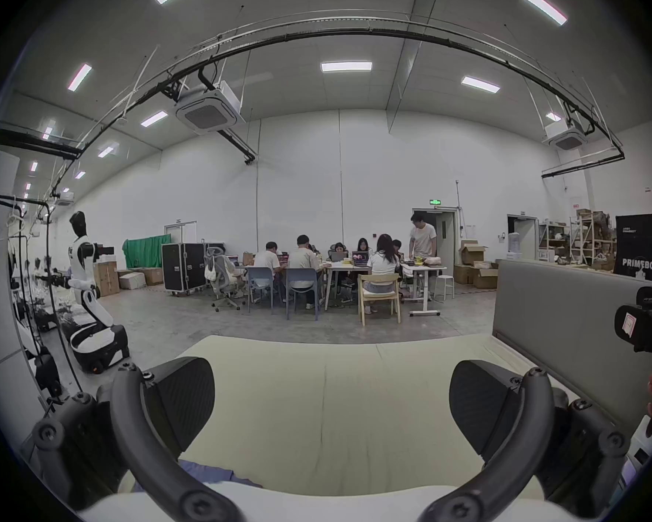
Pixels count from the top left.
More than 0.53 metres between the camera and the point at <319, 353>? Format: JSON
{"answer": true}
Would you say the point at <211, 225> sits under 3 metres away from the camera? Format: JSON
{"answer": false}
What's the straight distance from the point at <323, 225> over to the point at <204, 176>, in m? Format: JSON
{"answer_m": 4.45}
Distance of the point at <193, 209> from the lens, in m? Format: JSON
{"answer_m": 6.14}
